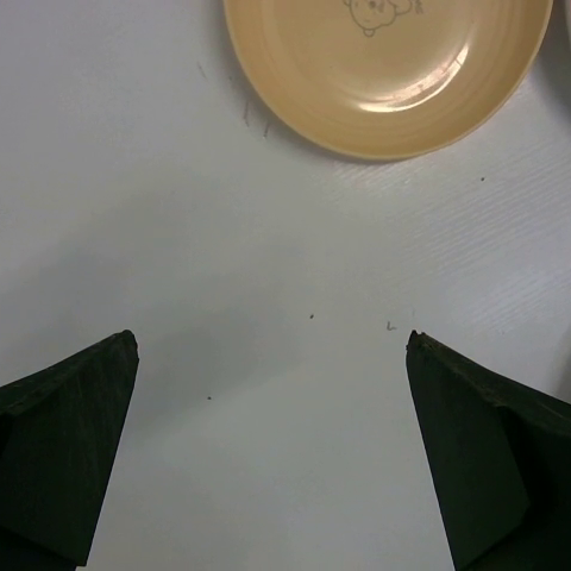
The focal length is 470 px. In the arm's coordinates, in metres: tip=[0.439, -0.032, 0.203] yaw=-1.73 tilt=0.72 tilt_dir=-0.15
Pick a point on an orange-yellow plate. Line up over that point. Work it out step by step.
Orange-yellow plate: at (387, 66)
Spot straight below the gripper: (284, 272)
Gap right in the picture ≈ 0.070 m
Gap up in the picture ≈ 0.137 m
Picture right, in the arm's axes = (cos(yaw), sin(yaw)) = (cos(-1.73), sin(-1.73)) = (-0.159, -0.987)
Picture up, in the arm's axes = (-sin(yaw), cos(yaw)) = (0.987, -0.159)
Move = gap right × picture right + gap up × picture up = 0.070 × (-0.159, -0.987) + 0.137 × (0.987, -0.159) = (0.124, -0.091) m
Goal = tip + move = (0.439, -0.032) + (0.124, -0.091) = (0.563, -0.123) m
Length of the move = √(0.124² + (-0.091)²) = 0.154 m
Already lined up (within 0.02 m)? 0.154 ≥ 0.02, so no
